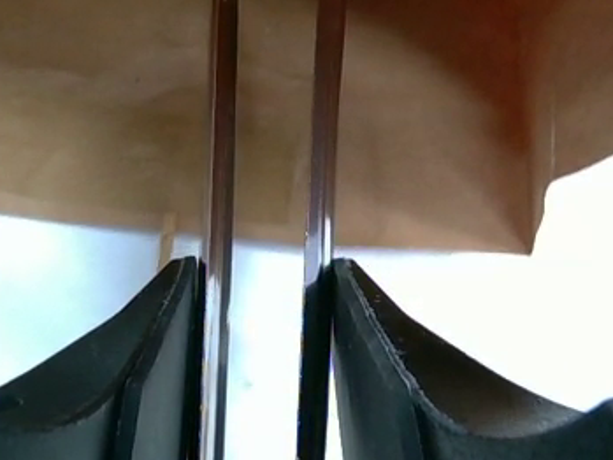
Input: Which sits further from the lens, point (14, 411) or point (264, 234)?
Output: point (264, 234)
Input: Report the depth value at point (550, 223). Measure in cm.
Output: 26.9
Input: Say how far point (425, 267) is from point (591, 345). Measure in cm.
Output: 6.6
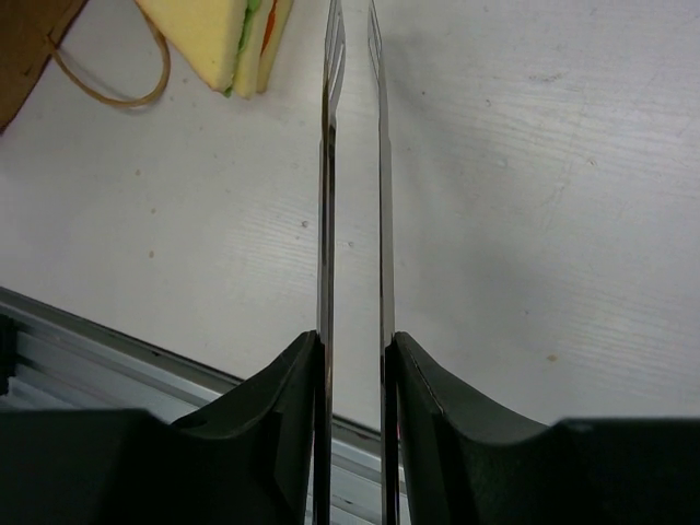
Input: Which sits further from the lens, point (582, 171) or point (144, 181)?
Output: point (144, 181)
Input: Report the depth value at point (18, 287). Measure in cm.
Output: 35.6
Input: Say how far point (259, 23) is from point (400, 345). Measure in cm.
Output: 18.8
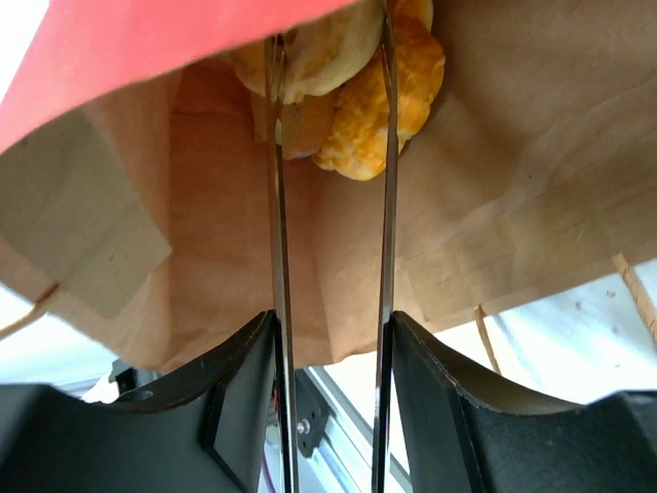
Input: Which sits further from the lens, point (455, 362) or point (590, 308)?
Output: point (590, 308)
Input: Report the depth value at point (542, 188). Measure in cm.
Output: 19.8
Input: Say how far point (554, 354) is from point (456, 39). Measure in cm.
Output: 18.0
